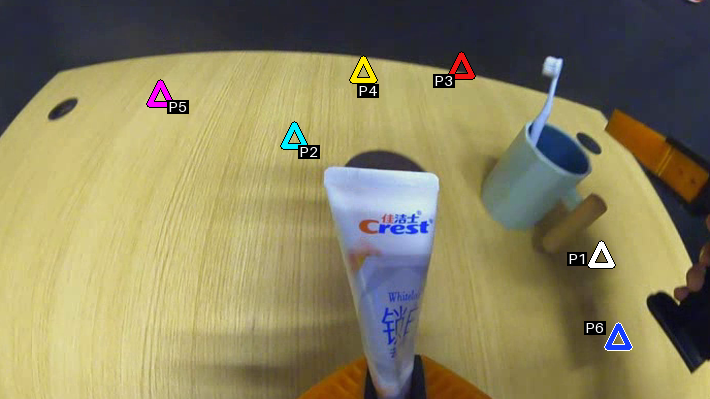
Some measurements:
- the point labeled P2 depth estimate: 36.2 cm.
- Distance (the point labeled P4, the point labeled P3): 17.9 cm.
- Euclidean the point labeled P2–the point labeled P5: 24.4 cm.
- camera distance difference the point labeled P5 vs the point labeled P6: 16.3 cm.
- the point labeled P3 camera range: 52.2 cm.
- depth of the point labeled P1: 31.0 cm.
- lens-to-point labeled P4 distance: 49.2 cm.
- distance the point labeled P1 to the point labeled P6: 11.8 cm.
